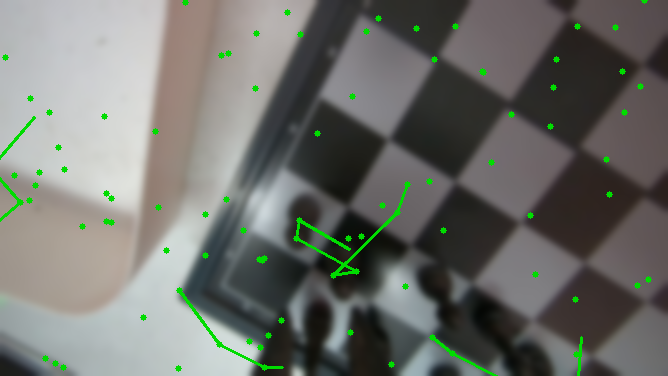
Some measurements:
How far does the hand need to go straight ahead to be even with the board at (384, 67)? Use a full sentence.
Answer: In the gripper's forward direction, the gap from the tips to the board at (384, 67) measures 1.3 inches.
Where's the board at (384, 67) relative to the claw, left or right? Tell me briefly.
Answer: Measured against the claw, the board at (384, 67) lies right.
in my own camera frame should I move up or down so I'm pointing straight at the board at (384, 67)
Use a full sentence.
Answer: In my own camera frame, to point at the board at (384, 67) I have to go up.
